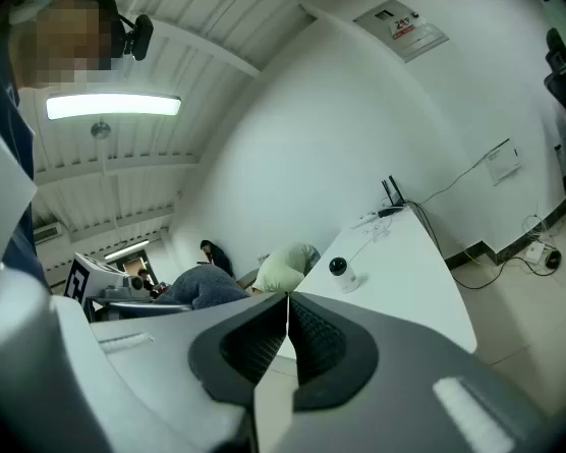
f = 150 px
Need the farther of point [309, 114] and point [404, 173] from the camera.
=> point [309, 114]
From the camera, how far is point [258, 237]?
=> 2.0 meters
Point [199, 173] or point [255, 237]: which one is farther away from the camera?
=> point [199, 173]
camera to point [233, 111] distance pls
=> 1.6 meters
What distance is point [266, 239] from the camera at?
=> 1.9 meters
